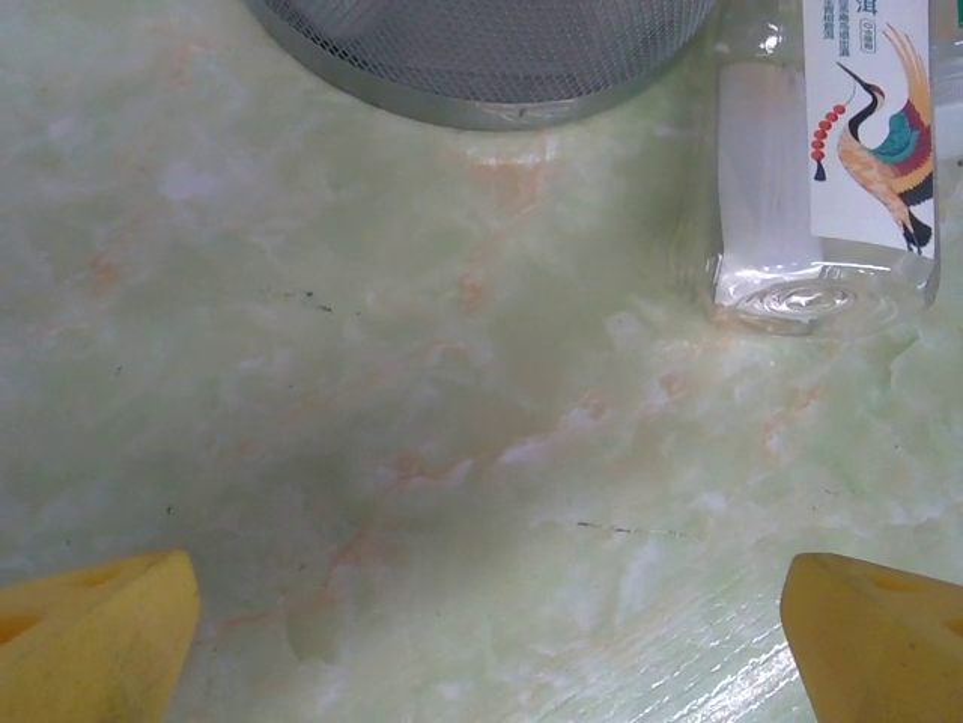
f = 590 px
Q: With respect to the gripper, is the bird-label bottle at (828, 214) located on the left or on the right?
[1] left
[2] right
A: [2]
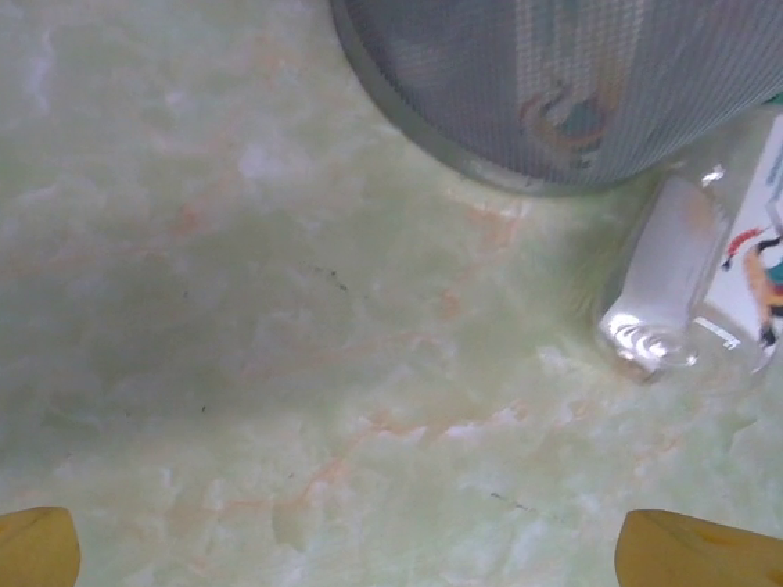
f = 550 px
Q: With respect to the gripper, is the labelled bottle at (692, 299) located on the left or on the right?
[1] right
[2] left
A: [1]
